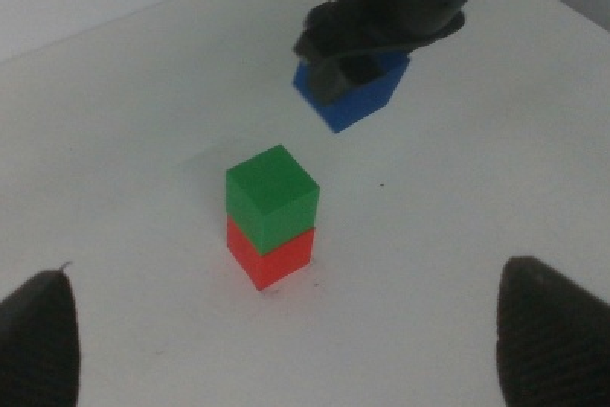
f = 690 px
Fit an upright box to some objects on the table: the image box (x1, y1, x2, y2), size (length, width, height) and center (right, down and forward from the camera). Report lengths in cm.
red cube: [227, 216, 314, 291], [6.6, 3.6, 4.2], [-3.0, 4.4, 54.6] cm

